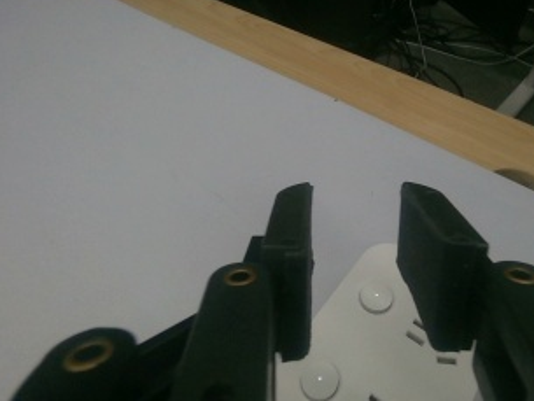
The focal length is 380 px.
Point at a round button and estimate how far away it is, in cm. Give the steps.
Location: (319, 379)
Endpoints: (300, 380), (338, 380)
Size in pixels = 338 - 300 = 38 px
Actual size: about 1.5 cm
Distance = focal length * actual size / size in pixels = 380 * 1.5 / 38 = 15.0 cm
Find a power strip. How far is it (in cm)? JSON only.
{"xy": [373, 361], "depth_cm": 14.9}
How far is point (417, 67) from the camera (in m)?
1.593
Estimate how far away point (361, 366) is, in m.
0.147
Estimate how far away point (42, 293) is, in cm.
19.6
